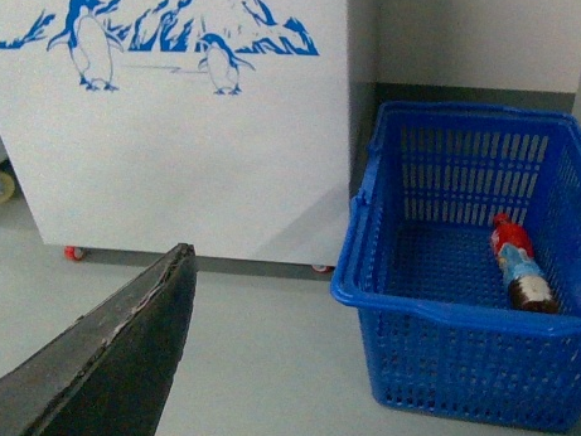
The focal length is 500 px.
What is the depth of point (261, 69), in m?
0.626
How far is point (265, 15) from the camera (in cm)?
59.0
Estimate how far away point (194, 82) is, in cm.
64.1
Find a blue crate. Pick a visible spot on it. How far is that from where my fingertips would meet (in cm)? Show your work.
Where the fingertips would meet: pixel (396, 263), depth ≈ 10.0 cm
Blue crate: pixel (459, 371), depth ≈ 58.5 cm
Forward = object depth - fingertip depth = 58.5 - 10.0 = 48.5 cm
Right of the fingertips ≈ 11.2 cm
Down from the fingertips ≈ 23.5 cm
Straight-line distance = √(forward² + right² + down²) = √(48.5² + 11.2² + 23.5²) = 55.0 cm
